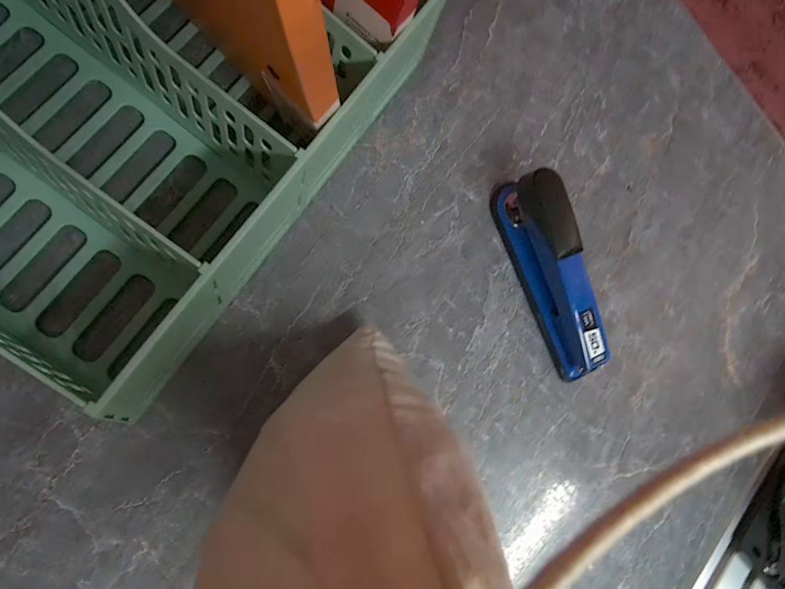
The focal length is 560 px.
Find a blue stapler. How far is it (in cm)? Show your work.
Pixel: (532, 210)
Endpoints: (520, 179), (595, 368)
Size in the image = √((595 - 520)² + (368 - 179)²) = 203 px
True size ≈ 14.4 cm
Depth = focal length · true size / size in the image = 560 · 14.4 / 203 = 39.7 cm
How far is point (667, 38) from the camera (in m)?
0.56
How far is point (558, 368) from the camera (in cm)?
45.0
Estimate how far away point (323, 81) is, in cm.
28.2
